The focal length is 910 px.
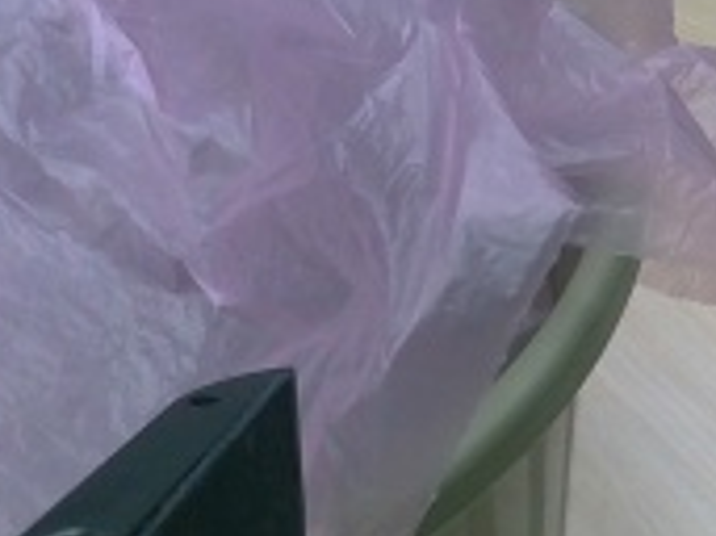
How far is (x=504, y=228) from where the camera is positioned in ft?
0.432

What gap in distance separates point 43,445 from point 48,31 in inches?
3.21

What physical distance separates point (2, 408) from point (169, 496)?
110 millimetres

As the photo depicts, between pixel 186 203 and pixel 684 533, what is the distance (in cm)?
23.5

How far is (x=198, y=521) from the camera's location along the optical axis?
0.252 ft

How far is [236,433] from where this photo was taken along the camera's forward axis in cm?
8.5

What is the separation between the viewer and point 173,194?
0.182 metres

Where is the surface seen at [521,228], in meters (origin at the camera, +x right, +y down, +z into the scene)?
(0.024, -0.006, 0.131)

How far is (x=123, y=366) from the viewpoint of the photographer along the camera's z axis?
0.173 meters

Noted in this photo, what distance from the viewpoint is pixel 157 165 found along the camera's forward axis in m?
0.185

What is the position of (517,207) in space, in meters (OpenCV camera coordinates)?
(0.023, -0.009, 0.131)

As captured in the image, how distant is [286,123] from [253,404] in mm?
96

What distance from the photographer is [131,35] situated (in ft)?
0.632

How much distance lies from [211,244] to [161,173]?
1.8 cm

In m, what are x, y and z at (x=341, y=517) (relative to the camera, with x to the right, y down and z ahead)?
(-0.002, 0.039, 0.144)

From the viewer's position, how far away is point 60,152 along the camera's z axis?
7.46 inches

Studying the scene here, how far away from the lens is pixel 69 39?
19.6 cm
